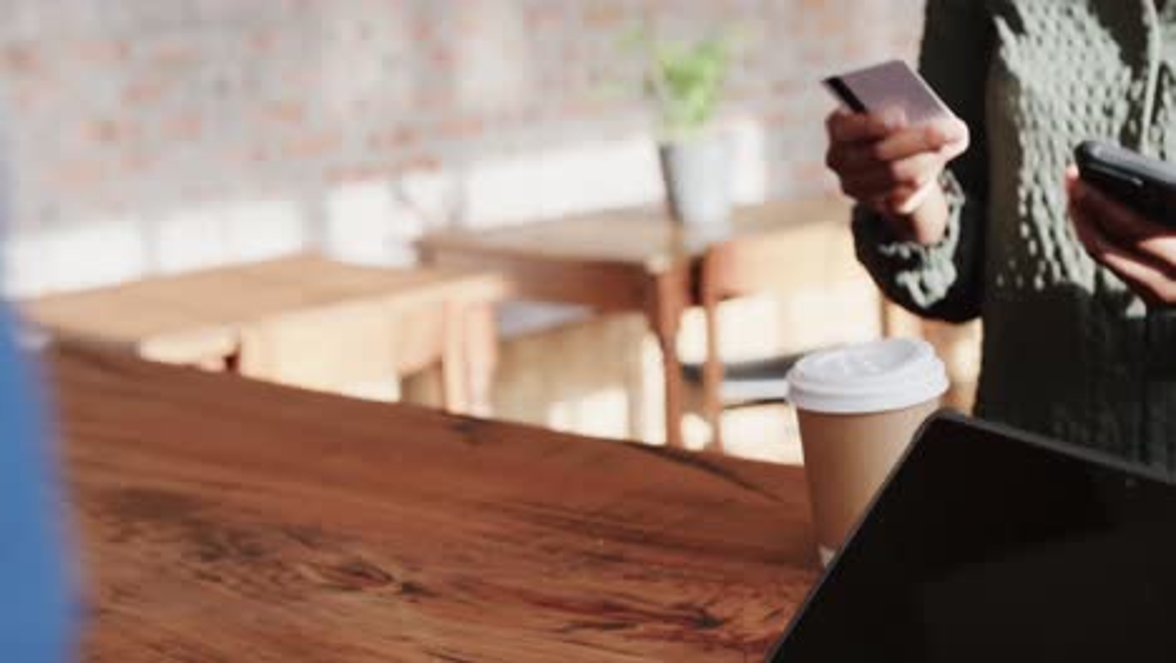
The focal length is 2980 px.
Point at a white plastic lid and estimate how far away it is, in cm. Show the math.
Pixel: (868, 377)
Endpoints: (790, 385), (943, 370)
Span in the image = √((943 - 790)² + (385 - 370)²) = 154 px
Actual span ≈ 8.5 cm
Distance = focal length · actual span / span in the image = 2980 · 8.5 / 154 = 164.5 cm
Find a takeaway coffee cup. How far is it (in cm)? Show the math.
Pixel: (860, 423)
Endpoints: (822, 561), (893, 340)
Span in the image = √((893 - 822)² + (561 - 340)²) = 232 px
Actual span ≈ 12.7 cm
Distance = focal length · actual span / span in the image = 2980 · 12.7 / 232 = 163.1 cm
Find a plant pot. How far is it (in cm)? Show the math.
Pixel: (699, 179)
Endpoints: (694, 139), (702, 224)
Span in the image = √((702 - 694)² + (224 - 139)²) = 85 px
Actual span ≈ 12.5 cm
Distance = focal length · actual span / span in the image = 2980 · 12.5 / 85 = 438.2 cm
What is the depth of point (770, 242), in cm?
415.0
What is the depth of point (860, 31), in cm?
562.8
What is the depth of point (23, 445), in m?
0.955
